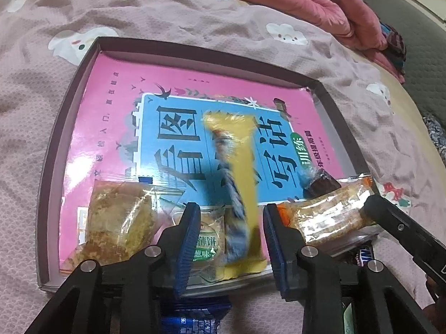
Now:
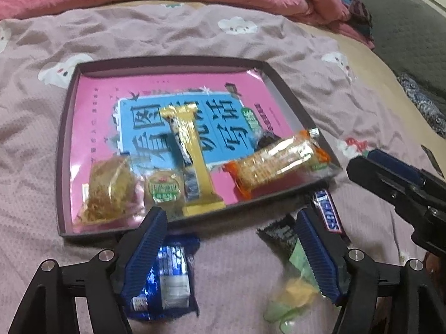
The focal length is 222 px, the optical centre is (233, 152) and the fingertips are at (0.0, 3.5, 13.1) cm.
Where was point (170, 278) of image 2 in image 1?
out of view
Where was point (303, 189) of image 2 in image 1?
[354, 248]
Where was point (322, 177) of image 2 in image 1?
[372, 234]
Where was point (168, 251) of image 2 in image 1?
[193, 326]
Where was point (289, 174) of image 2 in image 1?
[349, 233]
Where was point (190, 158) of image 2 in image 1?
[237, 193]
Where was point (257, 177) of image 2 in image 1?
[315, 234]
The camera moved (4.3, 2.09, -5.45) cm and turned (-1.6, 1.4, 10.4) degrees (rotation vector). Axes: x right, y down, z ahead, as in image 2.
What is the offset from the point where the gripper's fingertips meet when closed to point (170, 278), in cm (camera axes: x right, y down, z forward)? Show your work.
Match in image 1: out of view, so can't triangulate
Depth by eye ≈ 13.8 cm
Right of the camera ≈ -4.6 cm
Down from the camera ≈ 9.2 cm
Offset = (right, down, depth) - fingertips = (-4.6, 9.2, 13.8) - (0.0, 3.5, 13.1) = (-4.6, 5.7, 0.7) cm
Between the fingers? no
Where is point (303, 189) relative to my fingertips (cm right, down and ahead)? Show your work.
Match in image 1: (354, 248)
Lens distortion: too large to triangulate
Depth by eye ≈ 22.5 cm
Right of the camera ≈ 7.4 cm
Down from the camera ≈ 3.9 cm
Offset = (right, down, depth) - fingertips = (7.4, 3.9, 22.5) - (0.0, 3.5, 13.1) = (7.4, 0.4, 9.4) cm
Between the fingers? no
